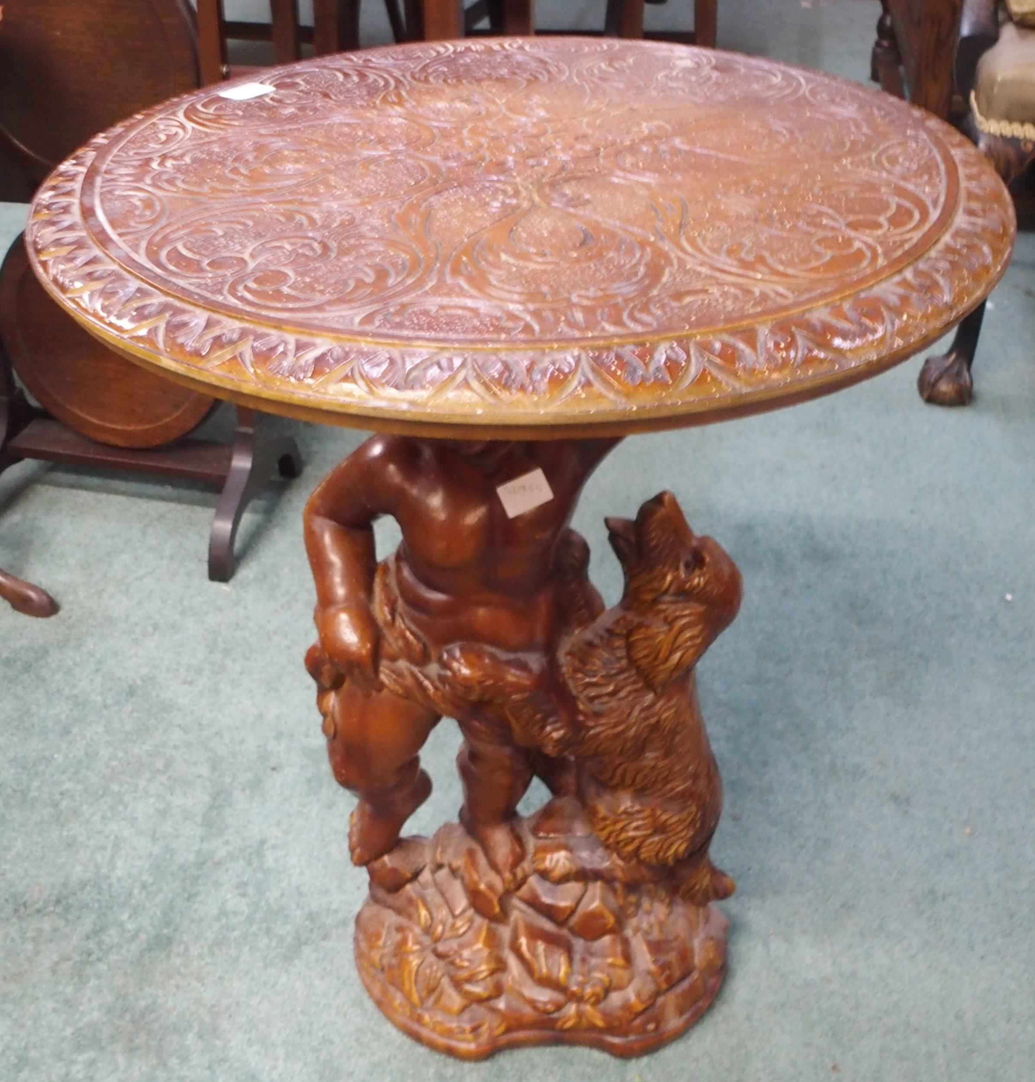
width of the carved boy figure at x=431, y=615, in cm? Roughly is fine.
I'd put it at 20 cm.
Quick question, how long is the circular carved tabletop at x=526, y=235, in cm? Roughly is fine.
I'd say 64 cm.
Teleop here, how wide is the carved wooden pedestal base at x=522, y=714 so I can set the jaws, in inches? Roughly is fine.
I'd estimate 11 in.
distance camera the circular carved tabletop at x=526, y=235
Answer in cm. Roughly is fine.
Around 115 cm.
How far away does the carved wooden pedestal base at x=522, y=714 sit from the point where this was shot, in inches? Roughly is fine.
Close to 51 in.
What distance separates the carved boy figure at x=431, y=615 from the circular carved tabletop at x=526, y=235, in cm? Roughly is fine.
Just about 30 cm.
